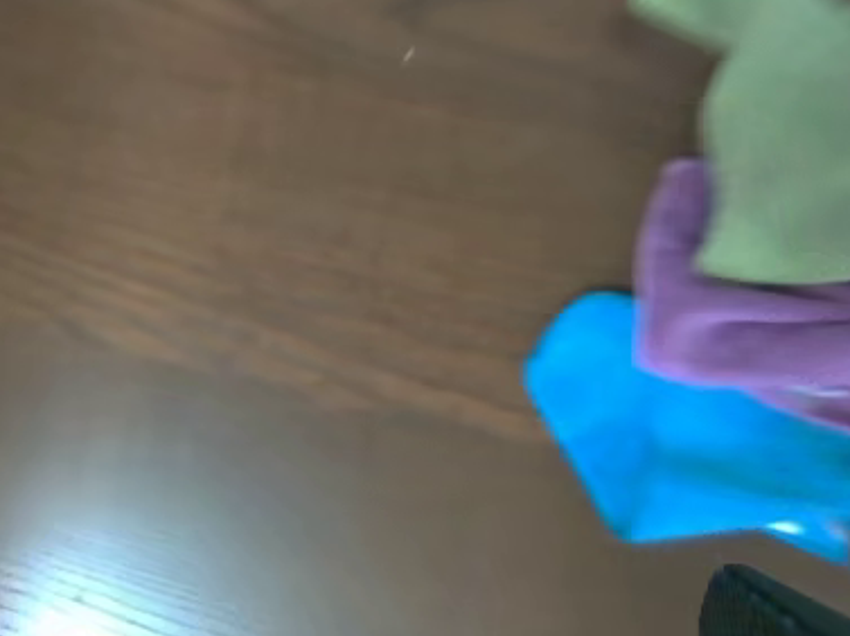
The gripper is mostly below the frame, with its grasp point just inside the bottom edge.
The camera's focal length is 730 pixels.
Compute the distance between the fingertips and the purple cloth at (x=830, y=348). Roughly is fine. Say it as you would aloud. fifteen inches
